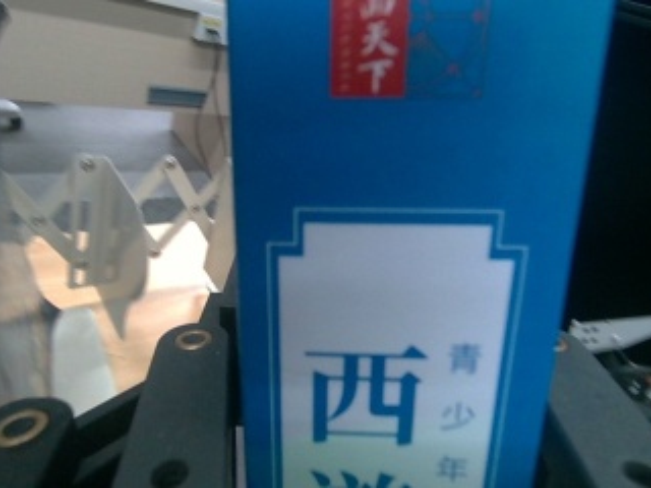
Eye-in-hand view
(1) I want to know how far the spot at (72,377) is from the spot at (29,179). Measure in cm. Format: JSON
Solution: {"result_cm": 145.1}
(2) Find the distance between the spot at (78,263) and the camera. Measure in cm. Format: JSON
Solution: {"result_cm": 37.5}
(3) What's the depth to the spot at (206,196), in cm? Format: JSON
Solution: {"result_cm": 42.3}
